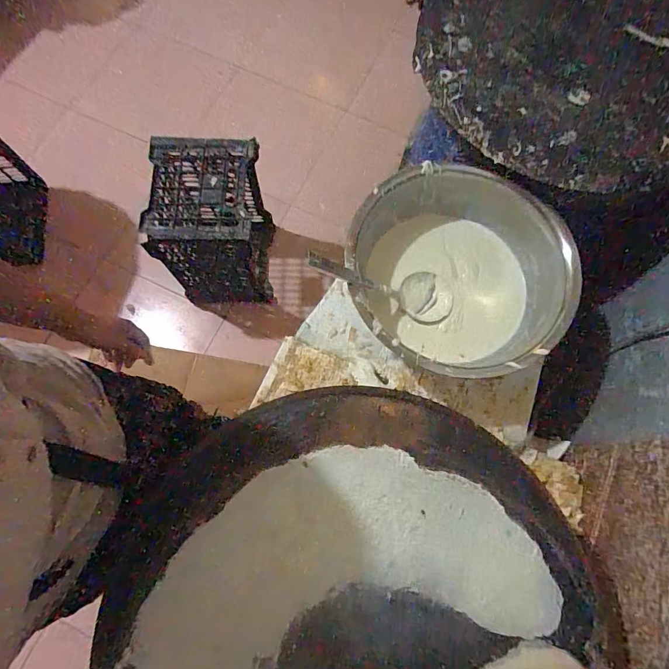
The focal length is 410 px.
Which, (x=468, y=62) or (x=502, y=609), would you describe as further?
(x=468, y=62)

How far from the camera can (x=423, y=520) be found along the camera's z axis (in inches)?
18.48

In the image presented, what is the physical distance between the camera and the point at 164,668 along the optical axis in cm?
42.6

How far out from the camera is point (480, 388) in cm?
81.8

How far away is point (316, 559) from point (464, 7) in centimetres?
93.2

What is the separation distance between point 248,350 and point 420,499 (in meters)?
1.047

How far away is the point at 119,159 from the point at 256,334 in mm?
665

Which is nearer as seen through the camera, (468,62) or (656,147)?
(656,147)

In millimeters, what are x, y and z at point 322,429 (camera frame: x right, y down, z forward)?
(-15, 116, 502)

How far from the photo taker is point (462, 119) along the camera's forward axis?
77.3 centimetres

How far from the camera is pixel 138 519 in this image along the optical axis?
1.568 feet

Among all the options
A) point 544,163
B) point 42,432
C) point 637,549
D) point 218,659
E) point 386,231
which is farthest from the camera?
point 386,231

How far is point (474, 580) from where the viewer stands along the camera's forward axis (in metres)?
0.452

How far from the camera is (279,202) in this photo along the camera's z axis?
1.626 metres

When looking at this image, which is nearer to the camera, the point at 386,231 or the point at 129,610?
the point at 129,610

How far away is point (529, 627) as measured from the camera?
0.445 m

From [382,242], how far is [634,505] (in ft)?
2.169

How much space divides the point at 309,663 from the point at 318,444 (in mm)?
222

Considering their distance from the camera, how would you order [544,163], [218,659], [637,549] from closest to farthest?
[218,659] < [637,549] < [544,163]

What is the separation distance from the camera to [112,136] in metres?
1.176

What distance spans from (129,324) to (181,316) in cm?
76.0

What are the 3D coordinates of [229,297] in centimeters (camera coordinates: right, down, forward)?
(-36.7, -12.8, 142.7)

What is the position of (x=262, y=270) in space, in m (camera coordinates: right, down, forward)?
(-0.260, -0.233, 1.481)
